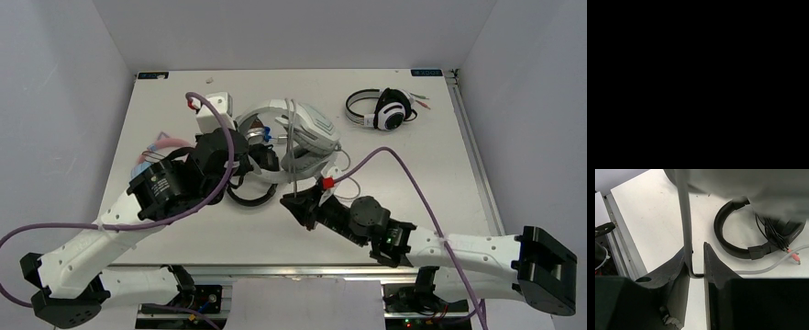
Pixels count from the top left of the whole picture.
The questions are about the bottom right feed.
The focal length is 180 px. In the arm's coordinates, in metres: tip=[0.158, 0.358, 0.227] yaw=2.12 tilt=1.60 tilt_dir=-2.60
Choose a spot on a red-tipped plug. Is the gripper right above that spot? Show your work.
Red-tipped plug: at (795, 256)
Where the gripper would land: (723, 316)
Gap right in the image ~ 0.138 m
Gap up in the image ~ 0.086 m
Image right, in the arm's axes = (cos(yaw), sin(yaw)) = (cos(2.12), sin(2.12)) = (-0.522, 0.853)
Image up, in the arm's axes = (-sin(yaw), cos(yaw)) = (-0.853, -0.522)
Move = gap right * image right + gap up * image up = 0.138 * (-0.522, 0.853) + 0.086 * (-0.853, -0.522) = (-0.145, 0.073) m
Target = tip + move = (0.158, 0.358) + (-0.145, 0.073) = (0.013, 0.431) m
Distance to move = sqrt((-0.145)**2 + 0.073**2) = 0.162 m
Lined up (within 0.02 m)? 0.162 >= 0.02, so no
